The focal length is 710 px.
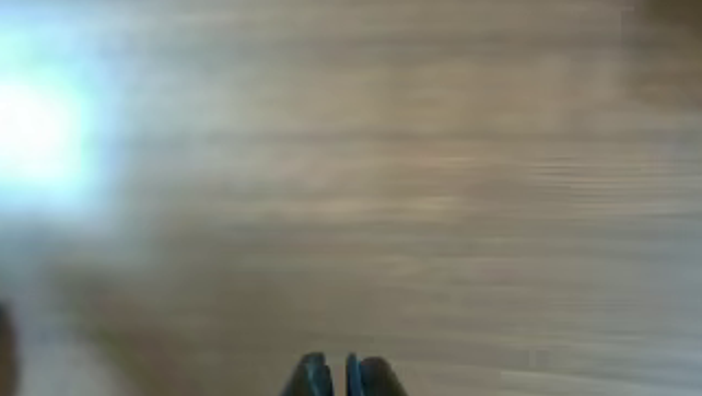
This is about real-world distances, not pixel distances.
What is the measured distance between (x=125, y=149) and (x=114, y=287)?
0.092 meters

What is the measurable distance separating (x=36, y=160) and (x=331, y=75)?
0.697 ft

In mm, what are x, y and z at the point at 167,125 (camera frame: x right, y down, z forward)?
(-123, -49, 472)

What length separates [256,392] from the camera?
1.524ft

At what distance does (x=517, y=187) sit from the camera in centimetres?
44.0

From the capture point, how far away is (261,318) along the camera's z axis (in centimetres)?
46.4

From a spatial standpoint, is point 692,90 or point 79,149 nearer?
point 692,90

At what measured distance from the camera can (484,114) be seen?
0.443 meters

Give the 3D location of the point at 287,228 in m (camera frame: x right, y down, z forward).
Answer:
(-0.041, 0.019, 0.461)

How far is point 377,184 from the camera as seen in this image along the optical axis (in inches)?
17.82

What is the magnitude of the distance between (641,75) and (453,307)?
0.184m

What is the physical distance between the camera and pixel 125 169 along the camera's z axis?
47.6 centimetres

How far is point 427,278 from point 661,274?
0.140 meters

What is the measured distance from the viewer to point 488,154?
0.443 metres

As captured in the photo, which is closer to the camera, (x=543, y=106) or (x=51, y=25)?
(x=543, y=106)

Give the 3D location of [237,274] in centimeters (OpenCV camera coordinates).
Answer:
(-7.3, 4.9, 46.6)

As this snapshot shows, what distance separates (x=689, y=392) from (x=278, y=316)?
0.823 ft

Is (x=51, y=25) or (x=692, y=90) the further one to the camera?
(x=51, y=25)

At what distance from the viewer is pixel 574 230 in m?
0.436

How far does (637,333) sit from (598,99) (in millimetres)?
142

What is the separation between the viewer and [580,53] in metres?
0.434
